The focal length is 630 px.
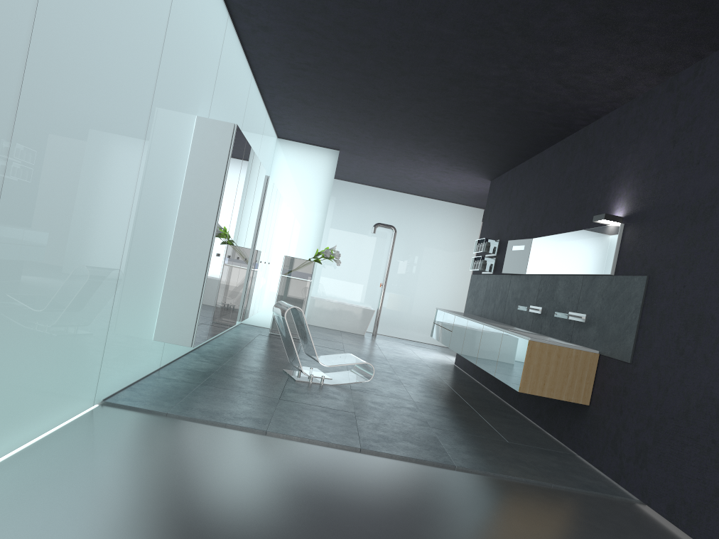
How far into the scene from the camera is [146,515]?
10.1 ft

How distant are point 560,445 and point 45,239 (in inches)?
214

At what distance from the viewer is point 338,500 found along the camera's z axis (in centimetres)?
381

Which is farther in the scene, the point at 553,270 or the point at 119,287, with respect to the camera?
the point at 553,270

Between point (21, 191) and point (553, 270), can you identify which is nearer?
point (21, 191)

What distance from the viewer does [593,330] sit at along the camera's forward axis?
655cm

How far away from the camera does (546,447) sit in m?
6.43

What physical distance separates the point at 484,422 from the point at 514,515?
9.77 ft

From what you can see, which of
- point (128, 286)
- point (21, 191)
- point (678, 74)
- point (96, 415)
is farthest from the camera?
point (678, 74)

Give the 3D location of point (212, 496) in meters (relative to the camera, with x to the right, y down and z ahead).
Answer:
(-0.82, 1.27, 3.47)

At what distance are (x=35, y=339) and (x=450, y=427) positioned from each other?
4.24 m

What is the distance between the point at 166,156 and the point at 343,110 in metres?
4.66

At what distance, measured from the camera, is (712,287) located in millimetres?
4713

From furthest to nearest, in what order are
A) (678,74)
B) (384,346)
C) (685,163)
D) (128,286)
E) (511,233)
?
(384,346) > (511,233) > (678,74) > (685,163) > (128,286)

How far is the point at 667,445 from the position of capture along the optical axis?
4857 mm

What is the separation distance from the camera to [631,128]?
670 centimetres

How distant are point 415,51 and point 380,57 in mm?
539

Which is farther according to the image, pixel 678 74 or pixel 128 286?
pixel 678 74

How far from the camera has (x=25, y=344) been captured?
11.3 feet

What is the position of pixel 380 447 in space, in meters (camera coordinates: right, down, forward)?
(0.17, 1.47, 5.15)

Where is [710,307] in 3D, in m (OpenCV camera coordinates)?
(2.61, 0.29, 4.68)

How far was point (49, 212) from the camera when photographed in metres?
3.43

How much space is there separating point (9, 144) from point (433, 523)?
3.04 meters
